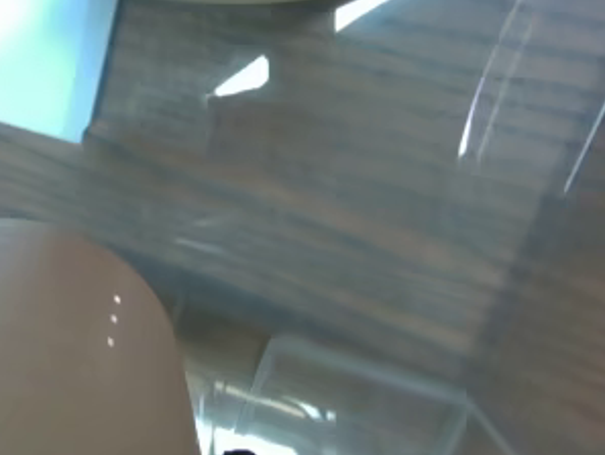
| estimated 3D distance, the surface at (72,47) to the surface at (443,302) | 14.1 cm |
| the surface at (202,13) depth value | 19.3 cm |
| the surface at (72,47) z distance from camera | 19.2 cm |
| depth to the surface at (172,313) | 21.8 cm |
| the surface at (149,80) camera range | 19.8 cm |
